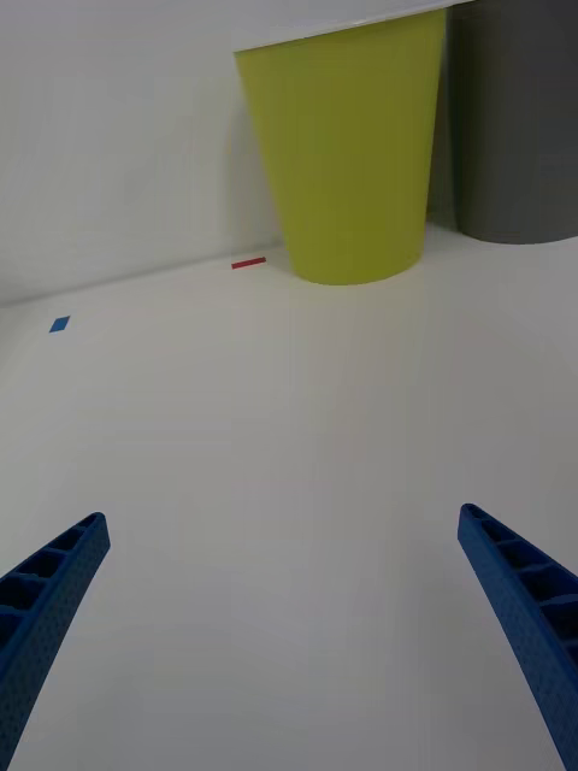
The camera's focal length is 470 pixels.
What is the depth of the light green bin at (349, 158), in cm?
43.4
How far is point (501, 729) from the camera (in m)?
0.19
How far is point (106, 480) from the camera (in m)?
0.34
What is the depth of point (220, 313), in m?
0.52
